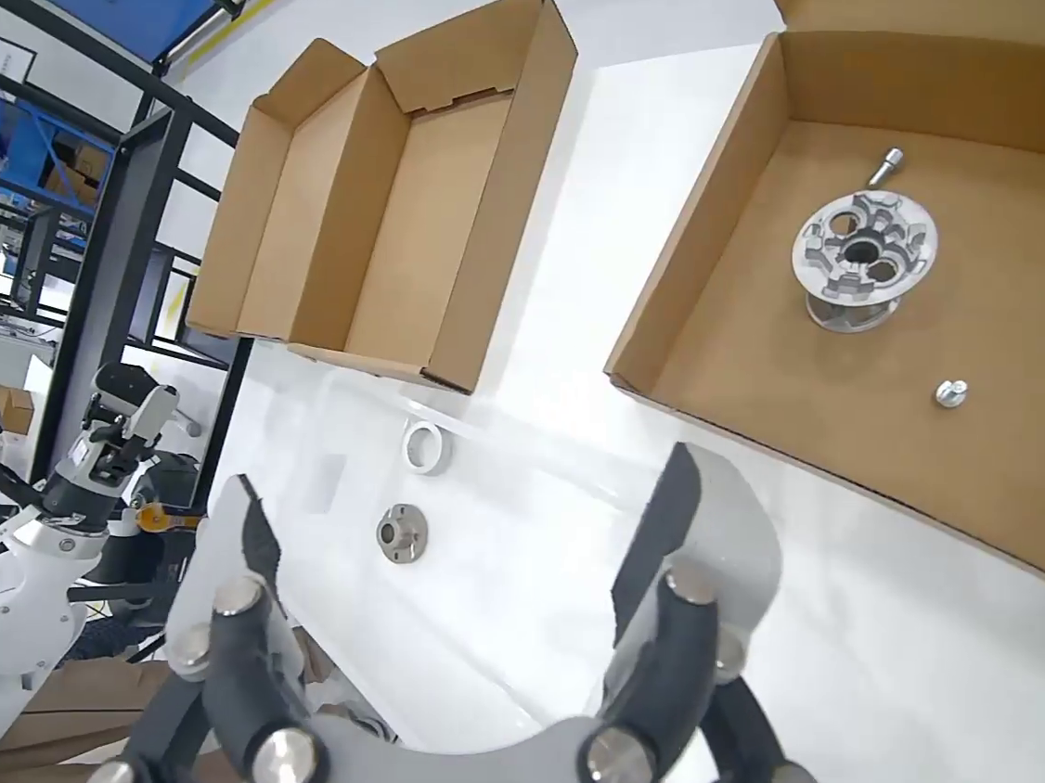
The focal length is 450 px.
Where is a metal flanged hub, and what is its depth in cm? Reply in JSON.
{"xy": [403, 532], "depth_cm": 40.2}
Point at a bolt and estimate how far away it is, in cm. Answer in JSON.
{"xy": [884, 165], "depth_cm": 23.2}
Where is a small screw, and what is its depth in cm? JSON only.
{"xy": [949, 394], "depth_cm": 20.8}
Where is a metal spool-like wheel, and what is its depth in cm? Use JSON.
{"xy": [865, 252], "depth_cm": 20.0}
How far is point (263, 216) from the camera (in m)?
0.609
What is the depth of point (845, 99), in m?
0.226
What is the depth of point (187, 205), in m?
2.100
